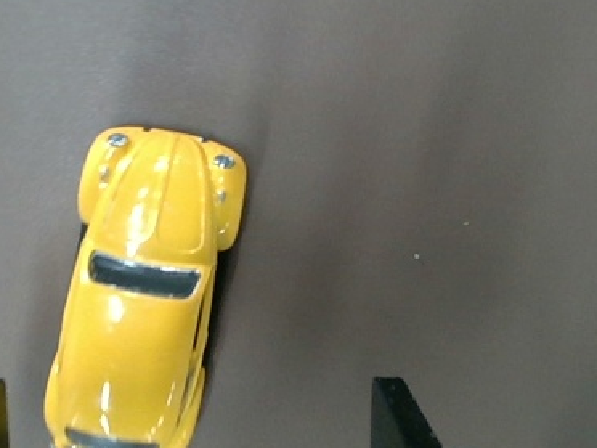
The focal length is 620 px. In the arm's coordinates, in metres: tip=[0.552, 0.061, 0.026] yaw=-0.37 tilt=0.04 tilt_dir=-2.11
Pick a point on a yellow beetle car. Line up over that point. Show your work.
Yellow beetle car: pixel (162, 193)
Where the gripper would land: (192, 381)
Error right in the image ≈ -0.008 m
Error up in the image ≈ 0.051 m
Image right, in the arm's axes = (cos(yaw), sin(yaw)) = (cos(-0.37), sin(-0.37)) = (0.932, -0.362)
Image up, in the arm's axes = (-sin(yaw), cos(yaw)) = (0.362, 0.932)
Move = error right * image right + error up * image up = -0.008 * (0.932, -0.362) + 0.051 * (0.362, 0.932) = (0.011, 0.050) m
Goal = tip + move = (0.552, 0.061) + (0.011, 0.050) = (0.563, 0.111) m
Length of the move = sqrt(0.011^2 + 0.050^2) = 0.051 m
Lined up before moving (within 0.02 m)? 0.051 >= 0.02, so no
